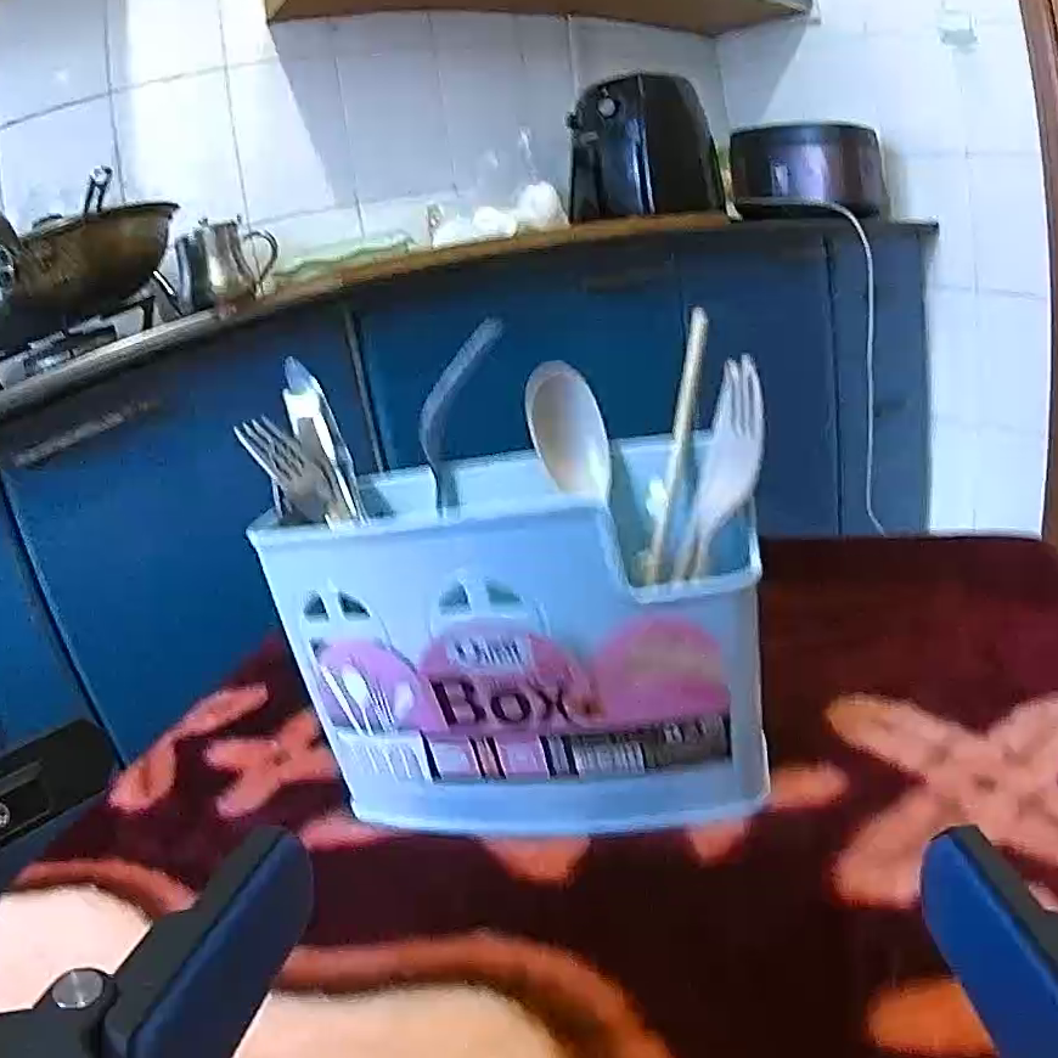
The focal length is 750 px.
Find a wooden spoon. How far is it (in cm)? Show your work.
Location: (567, 433)
Opposite edges: (534, 448), (605, 425)
Size in the image = sqrt((605 - 534)^2 + (448 - 425)^2) = 75 px
Real size ≈ 2.8 cm
Distance from the camera = focal length * real size / size in the image = 750 * 2.8 / 75 = 28.0 cm
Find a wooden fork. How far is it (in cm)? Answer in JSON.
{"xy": [732, 446], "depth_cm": 26.6}
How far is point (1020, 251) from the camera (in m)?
1.191
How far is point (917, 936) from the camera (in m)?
0.216
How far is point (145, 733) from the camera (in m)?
0.639
